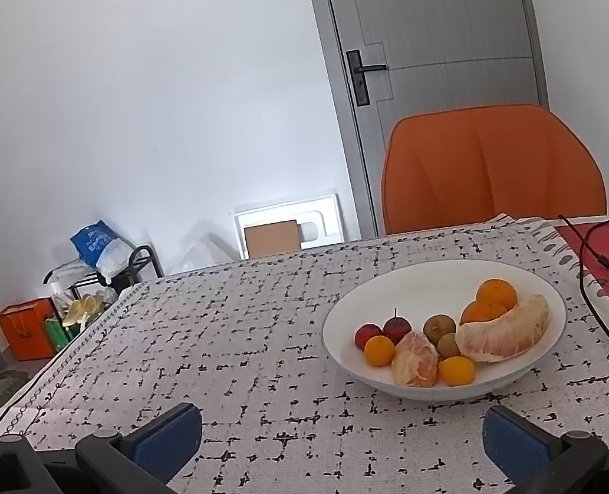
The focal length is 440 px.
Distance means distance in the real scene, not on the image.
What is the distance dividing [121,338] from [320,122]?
1.446 metres

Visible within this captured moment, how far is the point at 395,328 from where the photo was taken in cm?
37.2

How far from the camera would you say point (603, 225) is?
0.534 m

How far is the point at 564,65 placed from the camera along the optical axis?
1.336 meters

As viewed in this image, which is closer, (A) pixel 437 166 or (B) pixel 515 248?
(B) pixel 515 248

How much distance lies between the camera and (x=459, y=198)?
33.27 inches

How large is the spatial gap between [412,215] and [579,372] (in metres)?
0.553

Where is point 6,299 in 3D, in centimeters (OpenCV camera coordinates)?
(-196.6, 27.3, 240.1)

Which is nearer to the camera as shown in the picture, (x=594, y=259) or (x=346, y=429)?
(x=346, y=429)

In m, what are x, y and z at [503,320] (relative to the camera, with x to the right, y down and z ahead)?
(0.148, 0.053, 0.303)

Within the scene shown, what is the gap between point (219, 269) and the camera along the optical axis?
2.288 ft

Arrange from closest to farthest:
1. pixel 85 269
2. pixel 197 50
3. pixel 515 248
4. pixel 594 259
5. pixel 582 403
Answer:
pixel 582 403
pixel 594 259
pixel 515 248
pixel 197 50
pixel 85 269

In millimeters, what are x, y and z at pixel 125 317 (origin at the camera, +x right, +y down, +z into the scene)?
(-267, 97, 612)

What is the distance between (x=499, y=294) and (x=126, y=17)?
2045 mm

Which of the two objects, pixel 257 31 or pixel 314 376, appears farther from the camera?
pixel 257 31

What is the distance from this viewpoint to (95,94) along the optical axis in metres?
1.885

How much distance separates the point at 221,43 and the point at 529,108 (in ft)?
4.452

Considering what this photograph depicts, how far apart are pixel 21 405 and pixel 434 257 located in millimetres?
546

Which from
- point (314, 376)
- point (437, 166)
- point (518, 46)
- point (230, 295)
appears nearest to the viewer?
point (314, 376)

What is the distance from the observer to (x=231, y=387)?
38.6 cm

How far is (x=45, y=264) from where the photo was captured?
2263 millimetres

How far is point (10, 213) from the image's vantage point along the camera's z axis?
217.7 cm

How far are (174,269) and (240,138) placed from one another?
0.735m
